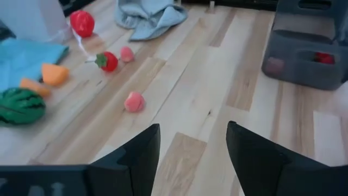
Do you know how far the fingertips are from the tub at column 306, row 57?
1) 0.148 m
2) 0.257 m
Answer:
2) 0.257 m
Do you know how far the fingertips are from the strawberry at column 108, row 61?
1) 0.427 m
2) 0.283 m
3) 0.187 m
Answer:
2) 0.283 m
